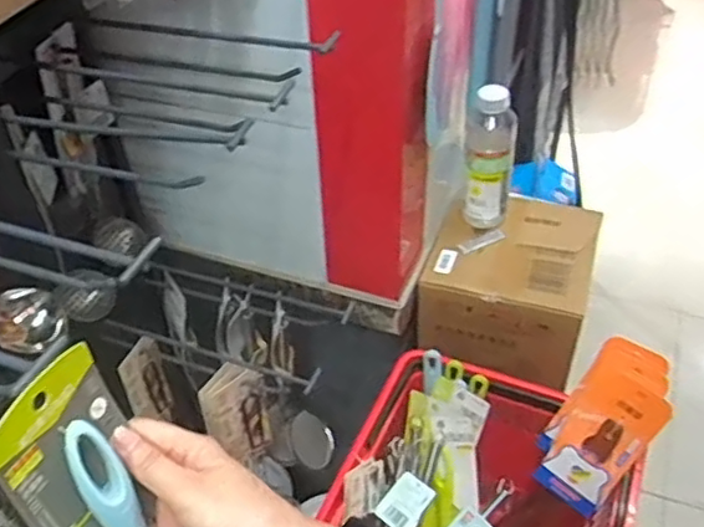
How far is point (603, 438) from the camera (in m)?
0.817
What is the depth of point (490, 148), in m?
0.946
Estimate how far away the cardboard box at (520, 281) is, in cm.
103.1
